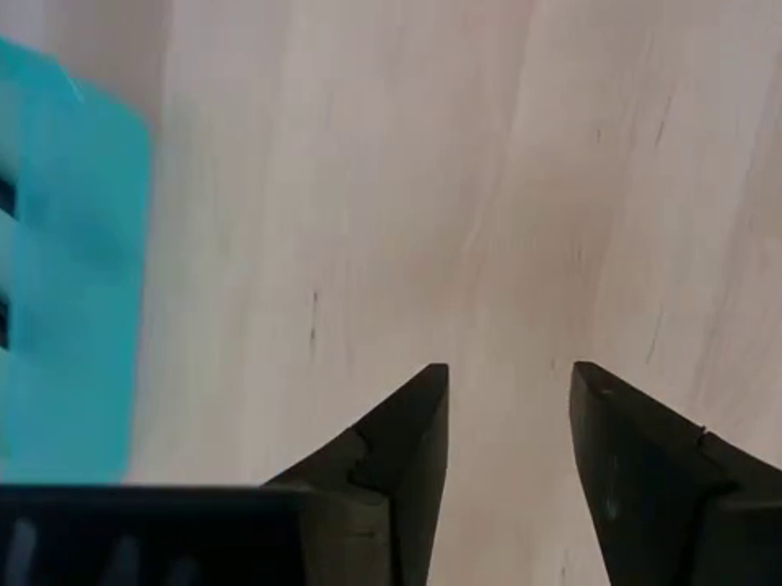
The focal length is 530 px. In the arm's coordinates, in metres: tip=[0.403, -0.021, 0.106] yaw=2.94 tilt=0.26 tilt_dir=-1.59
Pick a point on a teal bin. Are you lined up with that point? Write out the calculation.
Teal bin: at (44, 254)
Going straight down, the gripper lands at: (503, 321)
Error right in the image ≈ -0.147 m
Error up in the image ≈ 0.028 m
Image right, in the arm's axes = (cos(yaw), sin(yaw)) = (cos(2.94), sin(2.94)) = (-0.980, 0.200)
Image up, in the arm's axes = (-sin(yaw), cos(yaw)) = (-0.200, -0.980)
Move = error right × image right + error up × image up = -0.147 × (-0.980, 0.200) + 0.028 × (-0.200, -0.980) = (0.138, -0.057) m
Goal = tip + move = (0.403, -0.021) + (0.138, -0.057) = (0.541, -0.078) m
Distance to move = √(0.138² + (-0.057)²) = 0.149 m
Lined up (within 0.02 m)? 0.149 ≥ 0.02, so no
